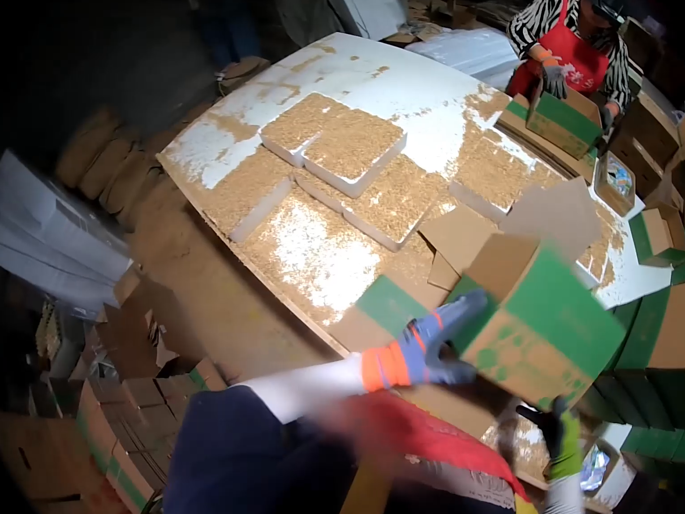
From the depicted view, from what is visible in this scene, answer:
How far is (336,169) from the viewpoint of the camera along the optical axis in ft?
2.11

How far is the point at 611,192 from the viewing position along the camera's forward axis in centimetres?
58.8

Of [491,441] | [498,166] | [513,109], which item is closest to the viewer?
[491,441]

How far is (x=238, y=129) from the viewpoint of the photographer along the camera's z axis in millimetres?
928

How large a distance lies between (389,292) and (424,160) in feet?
1.48

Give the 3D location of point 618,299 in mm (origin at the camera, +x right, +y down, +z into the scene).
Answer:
(861, 138, 523)

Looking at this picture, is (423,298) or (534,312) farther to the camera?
(423,298)

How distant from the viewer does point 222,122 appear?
0.98 metres

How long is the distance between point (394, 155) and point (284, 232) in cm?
36.5

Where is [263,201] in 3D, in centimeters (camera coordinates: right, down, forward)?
(-22.3, -15.3, 73.7)

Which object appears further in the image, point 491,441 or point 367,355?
point 491,441

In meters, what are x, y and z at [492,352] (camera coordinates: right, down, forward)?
(0.183, 0.119, 0.288)

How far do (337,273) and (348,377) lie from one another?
0.39 metres

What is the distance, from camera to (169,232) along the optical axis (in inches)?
65.83

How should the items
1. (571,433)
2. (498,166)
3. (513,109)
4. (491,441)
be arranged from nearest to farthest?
(571,433)
(491,441)
(498,166)
(513,109)

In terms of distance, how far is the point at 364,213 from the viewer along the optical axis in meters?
0.67

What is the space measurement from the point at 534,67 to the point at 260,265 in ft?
4.02

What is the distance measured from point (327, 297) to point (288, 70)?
3.615ft

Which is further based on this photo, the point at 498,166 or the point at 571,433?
the point at 498,166

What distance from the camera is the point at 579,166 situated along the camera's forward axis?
0.67 metres

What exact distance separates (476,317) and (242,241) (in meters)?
0.64

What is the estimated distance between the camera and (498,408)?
0.50m

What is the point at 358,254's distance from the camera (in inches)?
27.83
